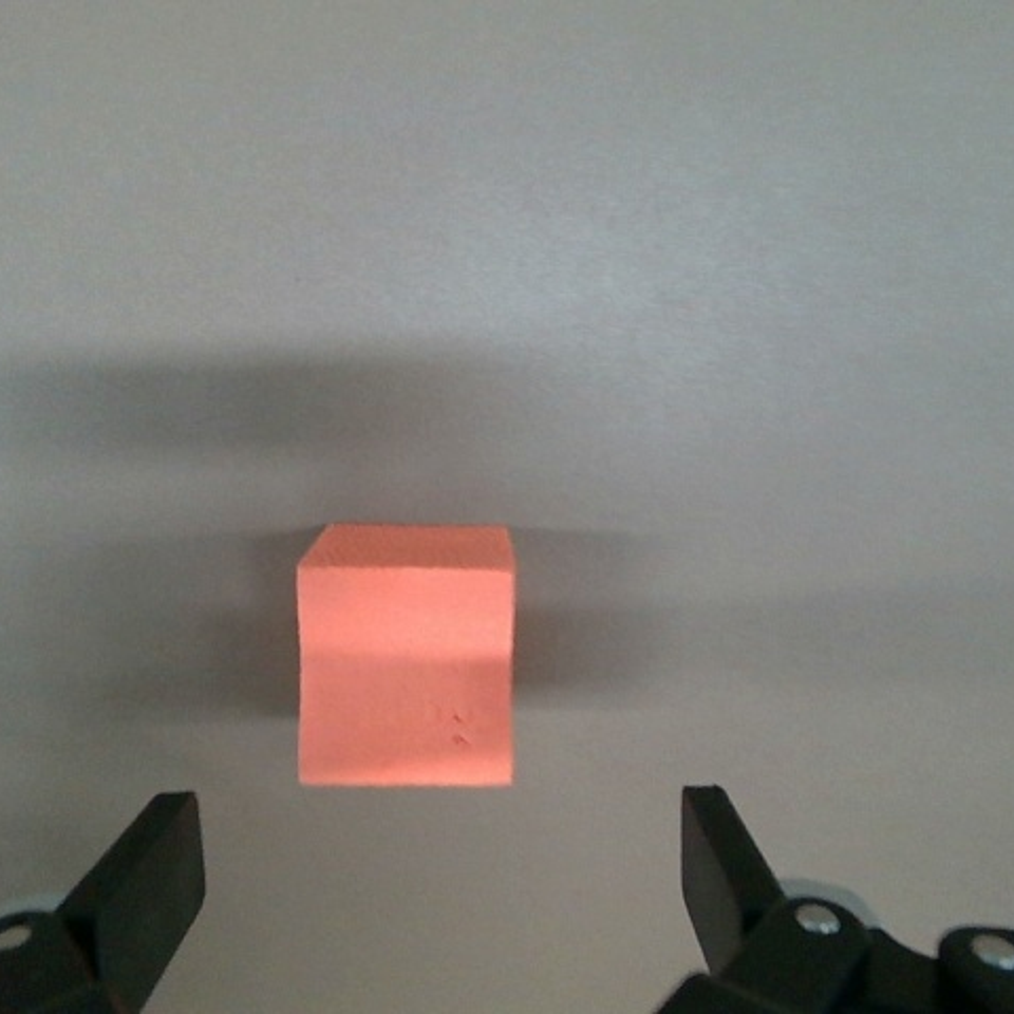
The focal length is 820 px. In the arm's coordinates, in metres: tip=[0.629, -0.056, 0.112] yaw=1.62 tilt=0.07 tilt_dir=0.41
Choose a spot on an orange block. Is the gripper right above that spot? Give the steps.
Orange block: at (406, 658)
Spot straight below the gripper: (450, 692)
Offset right in the picture: about -0.012 m
Offset up in the picture: about 0.010 m
Picture right, in the arm's axes = (cos(yaw), sin(yaw)) = (cos(1.62), sin(1.62)) = (-0.049, 0.999)
Picture up, in the arm's axes = (-sin(yaw), cos(yaw)) = (-0.999, -0.049)
Move = offset right * picture right + offset up * picture up = -0.012 * (-0.049, 0.999) + 0.010 * (-0.999, -0.049) = (-0.009, -0.012) m
New position = tip + move = (0.629, -0.056) + (-0.009, -0.012) = (0.620, -0.068) m
Length of the move = sqrt((-0.009)^2 + (-0.012)^2) = 0.015 m
Lined up (within 0.02 m)? 0.015 < 0.02, so yes
